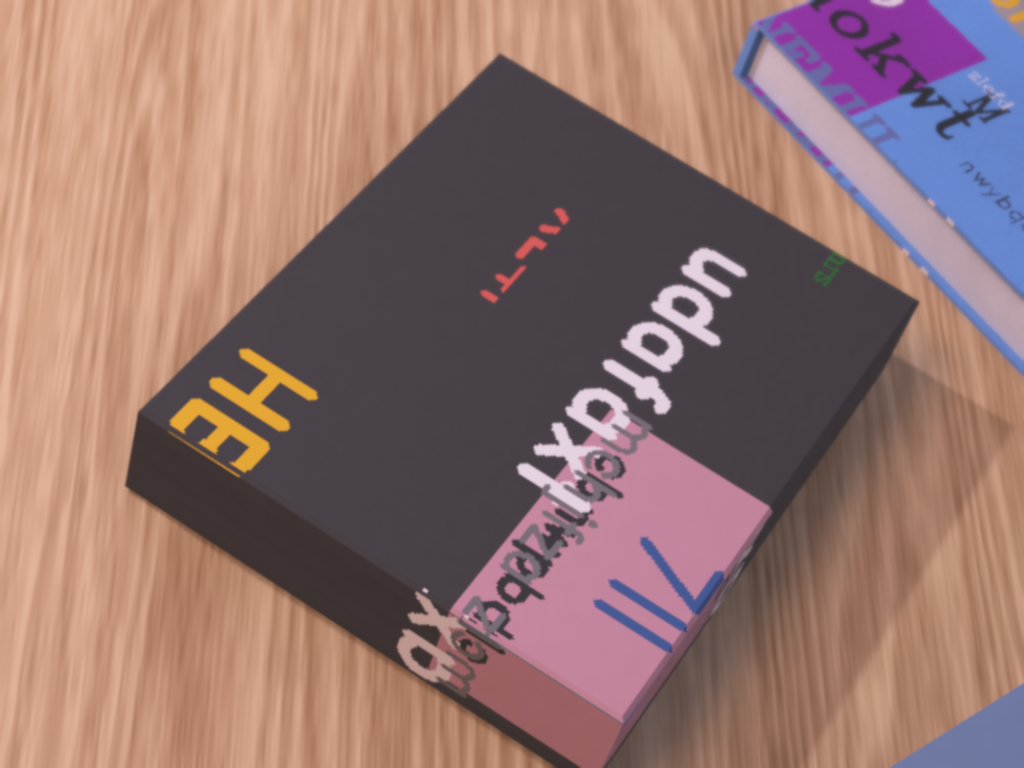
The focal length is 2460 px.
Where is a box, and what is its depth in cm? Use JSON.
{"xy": [523, 410], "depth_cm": 41.1}
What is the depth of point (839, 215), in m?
0.491
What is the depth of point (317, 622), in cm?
40.2
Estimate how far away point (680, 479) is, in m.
0.410
